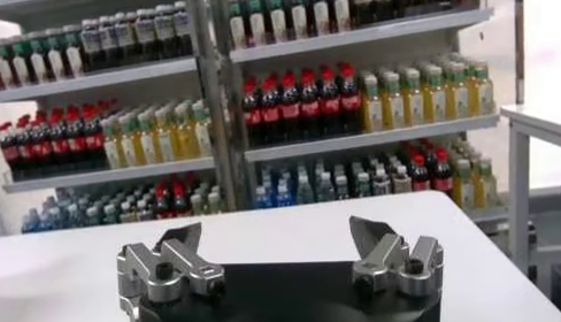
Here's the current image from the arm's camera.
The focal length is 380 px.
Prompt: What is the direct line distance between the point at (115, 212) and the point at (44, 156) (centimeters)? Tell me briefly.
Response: 35 cm or so.

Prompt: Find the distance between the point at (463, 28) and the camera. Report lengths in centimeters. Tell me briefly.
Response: About 154 cm.

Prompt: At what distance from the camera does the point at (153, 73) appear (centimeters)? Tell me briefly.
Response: I'd estimate 134 cm.

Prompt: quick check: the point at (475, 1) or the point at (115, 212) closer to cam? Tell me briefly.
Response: The closer one is the point at (475, 1).

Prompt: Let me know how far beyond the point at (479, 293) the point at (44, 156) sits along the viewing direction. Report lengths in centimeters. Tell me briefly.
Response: Roughly 104 cm.

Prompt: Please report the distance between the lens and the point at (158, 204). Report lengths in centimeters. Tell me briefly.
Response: I'd say 145 cm.

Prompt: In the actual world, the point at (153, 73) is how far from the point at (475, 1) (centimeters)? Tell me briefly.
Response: Approximately 113 cm.

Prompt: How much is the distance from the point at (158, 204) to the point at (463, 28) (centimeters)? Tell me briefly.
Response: Just about 140 cm.

